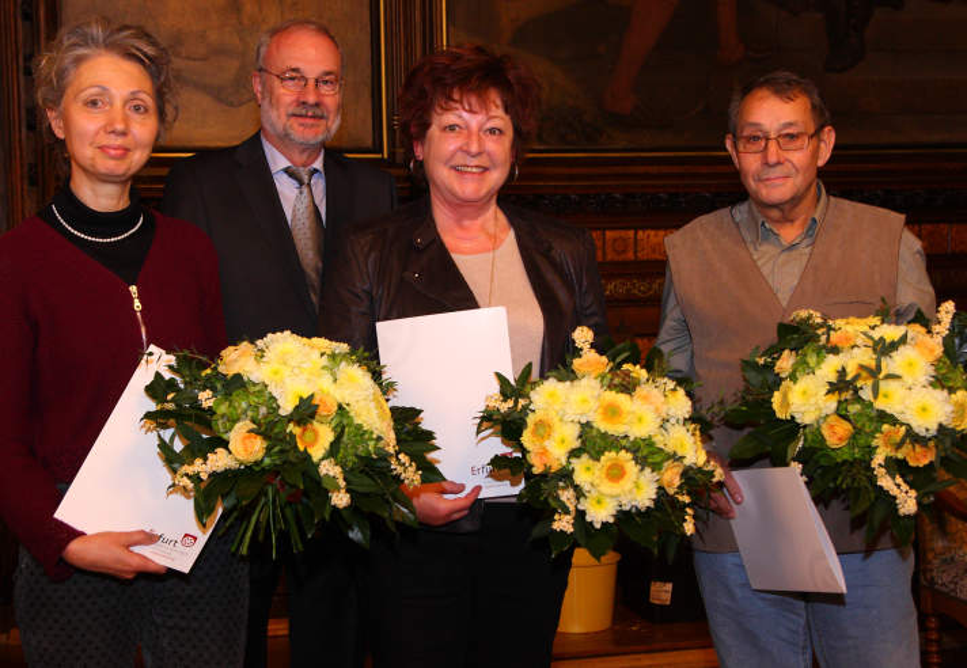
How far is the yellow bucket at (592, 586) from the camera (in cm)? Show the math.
Endpoints: (582, 548), (574, 634)
Physical size ≈ 37.9 cm
Size in the image = sqrt((582 - 574)^2 + (634 - 548)^2) = 86 px
Focal length ≈ 1000 px
Distance from the camera = focal length * physical size / size in the image = 1000 * 37.9 / 86 = 440.7 cm
